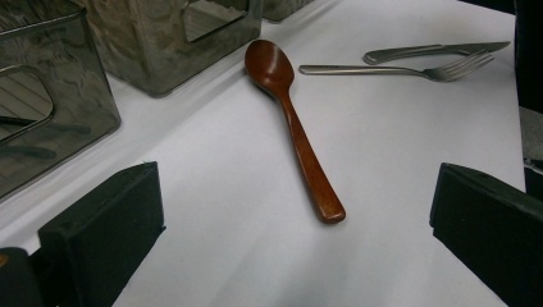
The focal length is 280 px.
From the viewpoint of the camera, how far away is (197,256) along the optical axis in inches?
5.57

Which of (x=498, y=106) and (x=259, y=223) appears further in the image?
(x=498, y=106)

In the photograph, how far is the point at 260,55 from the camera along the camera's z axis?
0.241m

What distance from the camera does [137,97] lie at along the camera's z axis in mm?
217

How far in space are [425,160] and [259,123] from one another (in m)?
0.126

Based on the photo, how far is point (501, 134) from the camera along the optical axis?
0.233 m

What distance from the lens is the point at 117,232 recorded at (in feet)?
0.208

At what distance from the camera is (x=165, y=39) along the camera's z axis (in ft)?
0.637

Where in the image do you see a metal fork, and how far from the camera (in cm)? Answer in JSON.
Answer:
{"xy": [397, 69], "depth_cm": 27.8}

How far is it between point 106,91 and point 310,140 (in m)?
0.139

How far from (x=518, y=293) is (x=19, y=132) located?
0.671 feet

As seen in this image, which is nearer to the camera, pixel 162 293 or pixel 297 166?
pixel 162 293

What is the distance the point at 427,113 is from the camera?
0.242 meters

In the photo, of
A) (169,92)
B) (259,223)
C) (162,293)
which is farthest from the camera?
(169,92)

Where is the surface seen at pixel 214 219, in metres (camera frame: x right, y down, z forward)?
(-0.032, 0.037, 0.156)

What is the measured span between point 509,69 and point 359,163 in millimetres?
258

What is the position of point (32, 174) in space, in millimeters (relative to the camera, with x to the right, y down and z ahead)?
(-135, 12, 155)

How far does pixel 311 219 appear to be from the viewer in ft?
0.532

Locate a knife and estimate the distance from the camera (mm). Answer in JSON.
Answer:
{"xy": [436, 50], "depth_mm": 317}

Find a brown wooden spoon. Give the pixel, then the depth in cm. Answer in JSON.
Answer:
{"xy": [292, 122], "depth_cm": 20.1}
